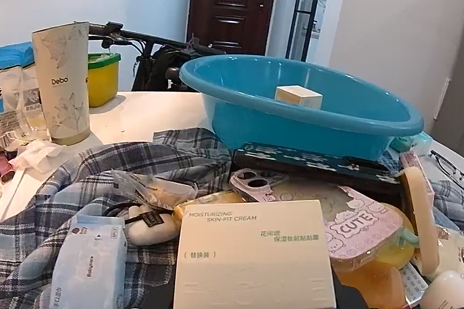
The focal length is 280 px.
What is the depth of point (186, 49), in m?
0.709
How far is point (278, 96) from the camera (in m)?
0.435
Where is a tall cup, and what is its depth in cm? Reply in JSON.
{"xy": [61, 48], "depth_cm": 23.7}
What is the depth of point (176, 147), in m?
0.312
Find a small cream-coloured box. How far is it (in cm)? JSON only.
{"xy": [253, 269], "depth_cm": 8.4}
